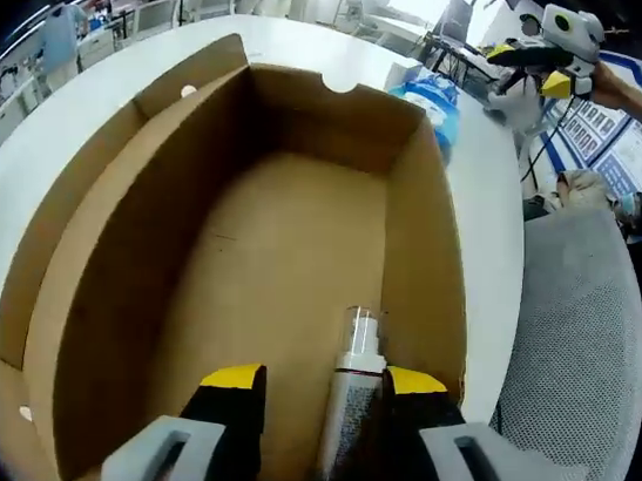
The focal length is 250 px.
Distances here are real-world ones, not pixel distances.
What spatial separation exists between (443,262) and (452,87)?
435 millimetres

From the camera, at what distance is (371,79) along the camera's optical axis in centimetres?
39.7

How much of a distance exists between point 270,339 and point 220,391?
75mm

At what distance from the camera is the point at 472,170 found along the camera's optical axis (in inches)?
12.06

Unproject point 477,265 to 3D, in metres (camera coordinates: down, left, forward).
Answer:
(0.024, -0.161, 0.218)

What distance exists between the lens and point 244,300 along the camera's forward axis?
15.7 centimetres

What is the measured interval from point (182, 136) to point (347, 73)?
396 millimetres

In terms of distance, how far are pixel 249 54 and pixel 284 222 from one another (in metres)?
0.42

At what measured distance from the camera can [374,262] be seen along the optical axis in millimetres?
191

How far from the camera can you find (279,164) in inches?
8.80

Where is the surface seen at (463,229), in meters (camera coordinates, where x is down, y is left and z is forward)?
(-0.014, -0.154, 0.238)

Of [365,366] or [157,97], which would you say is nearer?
[365,366]

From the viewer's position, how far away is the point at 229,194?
19.7 centimetres

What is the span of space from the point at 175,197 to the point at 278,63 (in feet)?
1.24

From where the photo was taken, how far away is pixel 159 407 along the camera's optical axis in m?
0.11

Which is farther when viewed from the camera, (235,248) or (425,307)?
(235,248)

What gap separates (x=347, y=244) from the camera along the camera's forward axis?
194mm

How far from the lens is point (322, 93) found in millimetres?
175

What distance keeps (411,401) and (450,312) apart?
0.145 feet

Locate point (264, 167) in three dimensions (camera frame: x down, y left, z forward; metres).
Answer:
(-0.068, 0.052, 0.219)

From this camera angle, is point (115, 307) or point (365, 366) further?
point (365, 366)

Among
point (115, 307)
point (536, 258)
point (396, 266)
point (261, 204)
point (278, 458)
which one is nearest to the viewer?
point (115, 307)

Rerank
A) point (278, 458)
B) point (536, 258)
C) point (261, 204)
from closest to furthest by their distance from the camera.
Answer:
point (278, 458) → point (261, 204) → point (536, 258)
